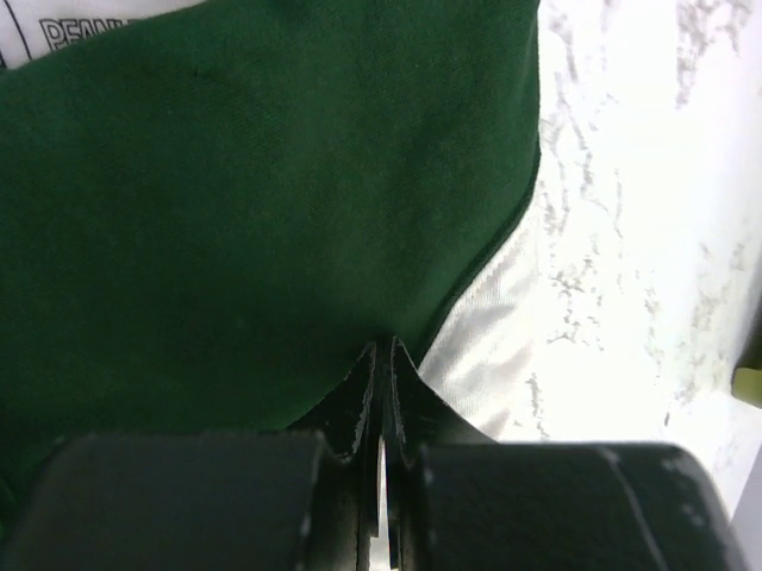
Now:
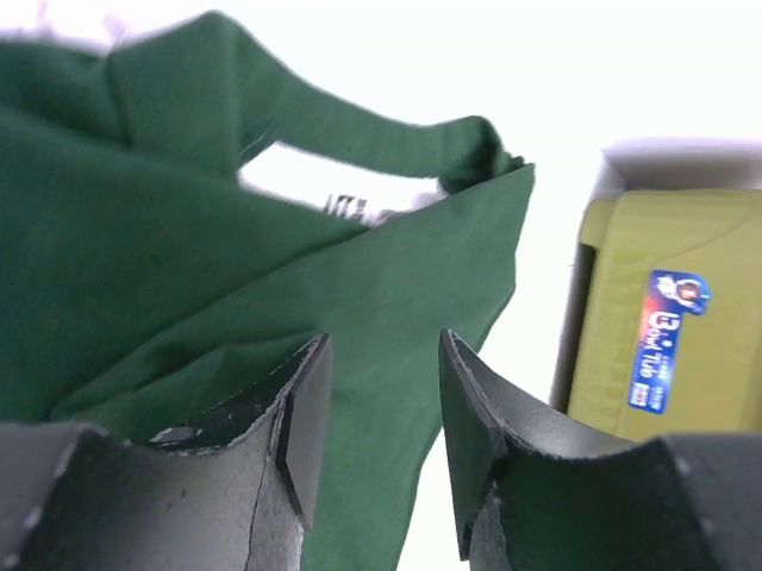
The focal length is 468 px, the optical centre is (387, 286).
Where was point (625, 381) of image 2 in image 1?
out of view
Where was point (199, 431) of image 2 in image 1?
on the gripper
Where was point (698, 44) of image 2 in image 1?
out of view
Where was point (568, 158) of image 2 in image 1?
out of view
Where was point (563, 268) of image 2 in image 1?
out of view
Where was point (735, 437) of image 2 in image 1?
on the gripper
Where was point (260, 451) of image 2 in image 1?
on the gripper
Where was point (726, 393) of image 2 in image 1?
out of view
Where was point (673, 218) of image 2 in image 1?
out of view
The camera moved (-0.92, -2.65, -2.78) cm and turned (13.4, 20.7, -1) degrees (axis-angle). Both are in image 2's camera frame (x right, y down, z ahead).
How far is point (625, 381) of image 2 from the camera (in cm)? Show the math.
Match in image 1: out of view, so can't triangulate
Depth by eye ≈ 40.4 cm
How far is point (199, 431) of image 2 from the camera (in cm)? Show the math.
Match in image 1: it moves with the camera, so can't triangulate
Depth by eye ≈ 7.4 cm
